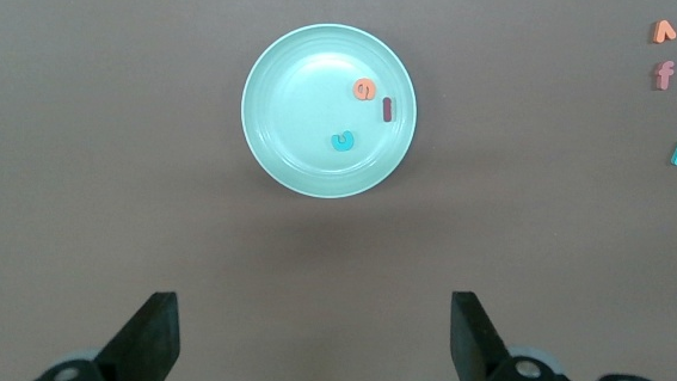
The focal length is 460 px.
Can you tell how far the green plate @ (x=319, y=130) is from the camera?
54.2cm
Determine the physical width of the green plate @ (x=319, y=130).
19.6cm
